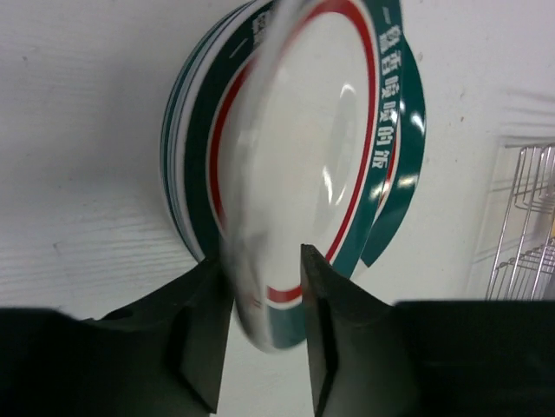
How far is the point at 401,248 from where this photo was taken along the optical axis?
373 mm

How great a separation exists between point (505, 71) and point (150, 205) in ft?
1.42

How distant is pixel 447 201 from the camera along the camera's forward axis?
0.40 m

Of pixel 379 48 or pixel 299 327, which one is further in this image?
pixel 379 48

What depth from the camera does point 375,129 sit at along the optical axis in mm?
250

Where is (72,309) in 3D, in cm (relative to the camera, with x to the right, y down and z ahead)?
(-12.0, 5.6, 19.4)

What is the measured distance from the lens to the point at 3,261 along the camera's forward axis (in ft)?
0.56

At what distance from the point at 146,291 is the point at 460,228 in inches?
15.35

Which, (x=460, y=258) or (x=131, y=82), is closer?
(x=131, y=82)

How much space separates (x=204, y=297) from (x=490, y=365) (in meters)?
0.07

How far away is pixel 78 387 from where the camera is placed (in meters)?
0.04

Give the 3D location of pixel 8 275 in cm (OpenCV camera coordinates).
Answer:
(-14.0, 3.2, 17.2)

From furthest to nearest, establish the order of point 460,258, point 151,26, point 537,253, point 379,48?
1. point 537,253
2. point 460,258
3. point 379,48
4. point 151,26

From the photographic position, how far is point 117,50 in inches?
6.81

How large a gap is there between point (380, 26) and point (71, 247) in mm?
223

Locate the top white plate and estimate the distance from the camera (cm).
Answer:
(304,139), 23.8 cm

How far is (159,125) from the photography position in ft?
0.64

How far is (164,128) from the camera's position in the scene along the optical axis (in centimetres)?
17.3
